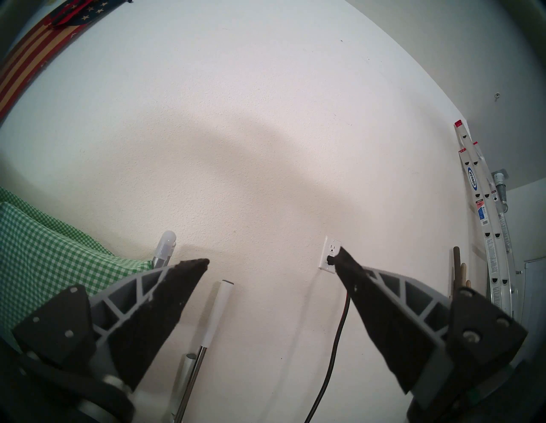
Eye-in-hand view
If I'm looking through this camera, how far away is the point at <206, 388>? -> Its depth is about 44.3 cm.
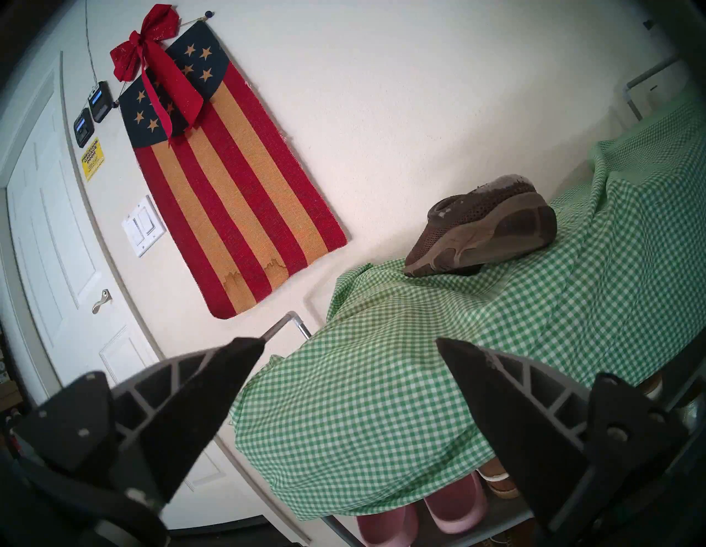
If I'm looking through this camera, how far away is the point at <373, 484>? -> Its depth is about 19.1 cm.
